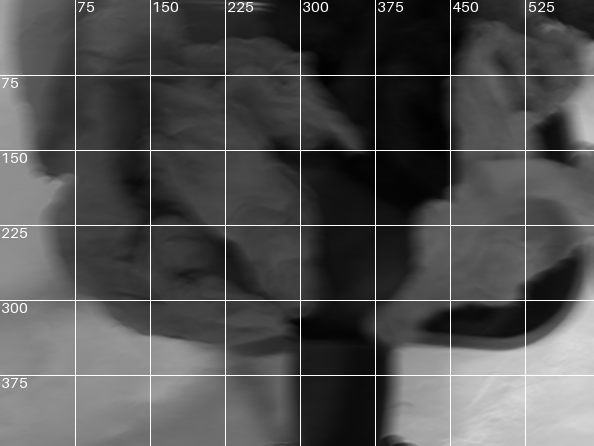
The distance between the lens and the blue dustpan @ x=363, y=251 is 11.5 centimeters.
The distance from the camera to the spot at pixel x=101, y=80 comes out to 9.1 centimeters.
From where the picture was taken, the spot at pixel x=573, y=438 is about 11.3 centimeters away.
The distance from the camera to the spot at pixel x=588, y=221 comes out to 7.7 centimeters.
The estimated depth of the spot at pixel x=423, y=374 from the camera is 11.6 centimeters.
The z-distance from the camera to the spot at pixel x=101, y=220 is 9.0 centimeters.
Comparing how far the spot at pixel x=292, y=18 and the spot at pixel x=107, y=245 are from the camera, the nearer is the spot at pixel x=107, y=245.
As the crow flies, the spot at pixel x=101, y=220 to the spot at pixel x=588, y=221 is 9.1 centimeters.
